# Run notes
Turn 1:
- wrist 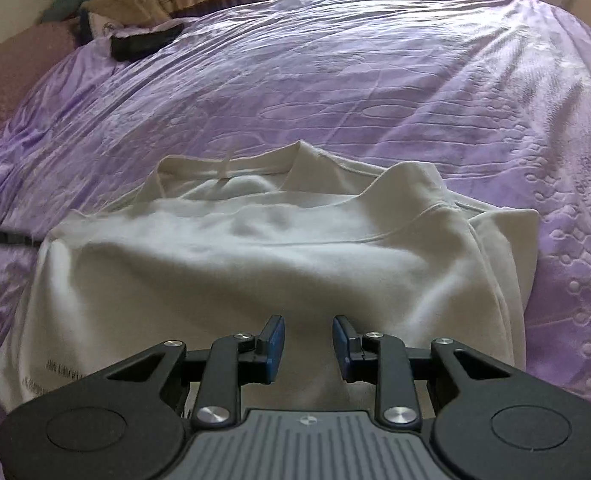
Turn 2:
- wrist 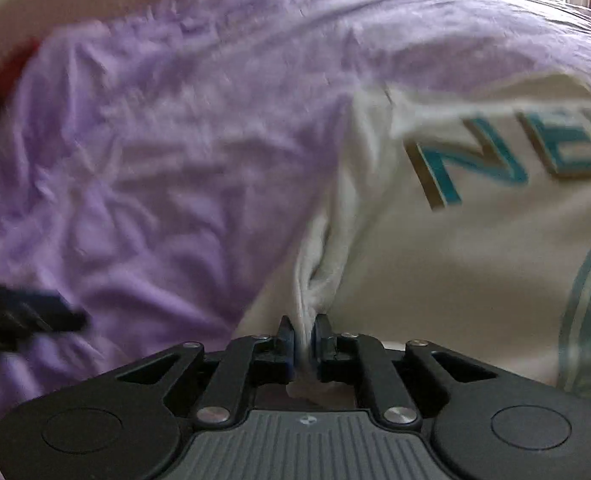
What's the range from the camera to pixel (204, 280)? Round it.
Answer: approx. 0.24 m
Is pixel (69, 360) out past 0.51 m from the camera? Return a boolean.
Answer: false
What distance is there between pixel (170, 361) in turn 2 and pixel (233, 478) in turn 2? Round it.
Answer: approx. 0.05 m
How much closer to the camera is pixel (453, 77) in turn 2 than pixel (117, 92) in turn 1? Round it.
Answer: 0.38 m
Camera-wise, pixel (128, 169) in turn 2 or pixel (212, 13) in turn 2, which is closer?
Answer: pixel (128, 169) in turn 2
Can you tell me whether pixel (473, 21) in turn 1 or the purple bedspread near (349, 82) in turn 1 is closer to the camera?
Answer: the purple bedspread near (349, 82) in turn 1
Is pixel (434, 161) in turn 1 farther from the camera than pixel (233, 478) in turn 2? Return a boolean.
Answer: true
